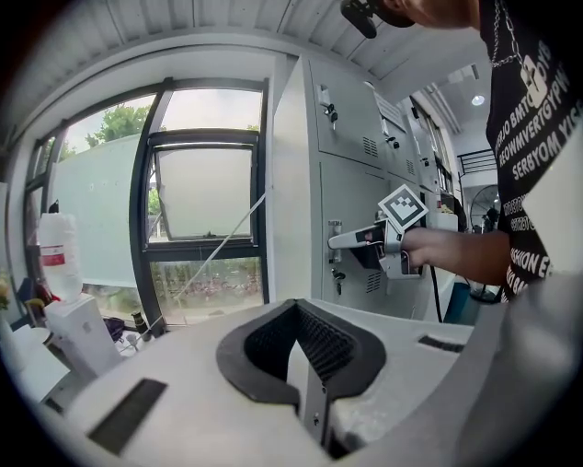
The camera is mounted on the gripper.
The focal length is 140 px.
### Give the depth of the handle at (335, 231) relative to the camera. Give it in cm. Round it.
34 cm.

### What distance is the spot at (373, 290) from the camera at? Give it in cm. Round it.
41 cm.

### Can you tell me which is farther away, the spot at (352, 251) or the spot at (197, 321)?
The spot at (197, 321).

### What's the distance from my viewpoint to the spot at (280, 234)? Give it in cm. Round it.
59 cm.

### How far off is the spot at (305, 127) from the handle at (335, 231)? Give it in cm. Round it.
29 cm.

